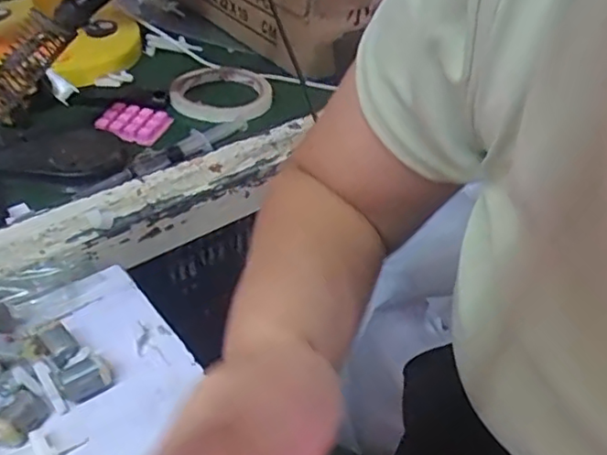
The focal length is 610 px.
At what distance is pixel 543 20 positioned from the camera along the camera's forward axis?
0.748 feet

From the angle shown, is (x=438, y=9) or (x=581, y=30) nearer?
(x=581, y=30)

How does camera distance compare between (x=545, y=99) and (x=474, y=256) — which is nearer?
(x=545, y=99)

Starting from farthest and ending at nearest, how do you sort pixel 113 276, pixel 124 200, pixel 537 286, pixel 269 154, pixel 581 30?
1. pixel 269 154
2. pixel 124 200
3. pixel 113 276
4. pixel 537 286
5. pixel 581 30

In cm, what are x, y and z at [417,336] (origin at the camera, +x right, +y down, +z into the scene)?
(15.9, 15.1, 82.8)

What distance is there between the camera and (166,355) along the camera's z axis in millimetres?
384

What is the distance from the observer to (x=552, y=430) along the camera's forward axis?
0.249m

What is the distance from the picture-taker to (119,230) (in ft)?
1.501

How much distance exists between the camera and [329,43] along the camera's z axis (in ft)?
2.124

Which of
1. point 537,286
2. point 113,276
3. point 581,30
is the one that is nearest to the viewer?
point 581,30

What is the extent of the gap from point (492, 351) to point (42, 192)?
0.367 m

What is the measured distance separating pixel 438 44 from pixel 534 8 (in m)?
0.045

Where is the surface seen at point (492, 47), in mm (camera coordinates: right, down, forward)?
(77, -73, 248)

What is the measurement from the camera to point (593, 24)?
213 mm

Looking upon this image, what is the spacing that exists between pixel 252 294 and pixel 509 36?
158mm

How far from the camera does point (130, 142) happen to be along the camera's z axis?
55.6cm

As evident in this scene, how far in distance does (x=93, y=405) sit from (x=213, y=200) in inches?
7.95

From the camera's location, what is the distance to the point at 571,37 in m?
0.220

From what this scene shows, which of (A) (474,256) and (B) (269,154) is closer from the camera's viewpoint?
(A) (474,256)

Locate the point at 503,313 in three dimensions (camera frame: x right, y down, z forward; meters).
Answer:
(0.089, 0.038, 0.266)

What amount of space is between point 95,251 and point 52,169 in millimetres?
93

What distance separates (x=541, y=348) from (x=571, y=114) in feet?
0.311

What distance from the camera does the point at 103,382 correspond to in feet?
1.175
